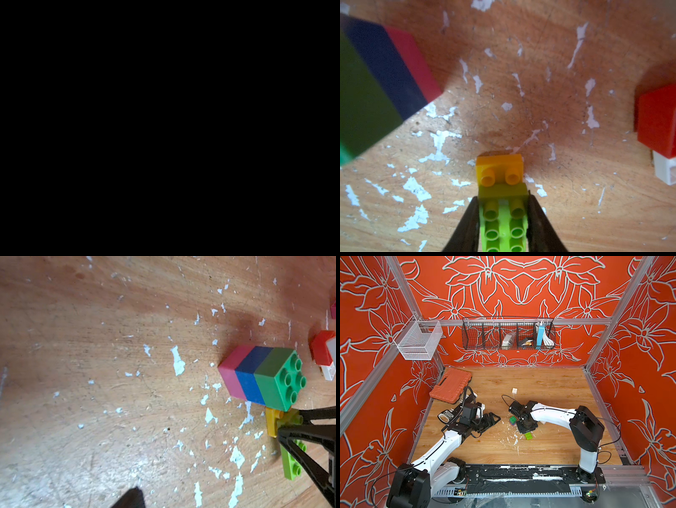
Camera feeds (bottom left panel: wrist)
1. So how far is the point at (138, 507) from the point at (209, 474)? (Unit: cm)
12.9 cm
2. Give me the depth of the point at (138, 507). (Unit: cm)
10.3 cm
3. Of the point at (89, 297) and the point at (190, 478), which is a longer way from the camera?
the point at (190, 478)
4. Please tell me the depth of the point at (209, 474) as seen from the camera. (Unit: cm)
22.1 cm
5. Please determine how far apart the point at (246, 359) and the point at (179, 341) are. (Unit: cm)
5.4 cm
6. Quick one: depth of the point at (138, 504)? (Unit: cm)
10.4 cm
7. If I'm looking through this camera, how far away is the point at (179, 341)? (Unit: cm)
18.6 cm
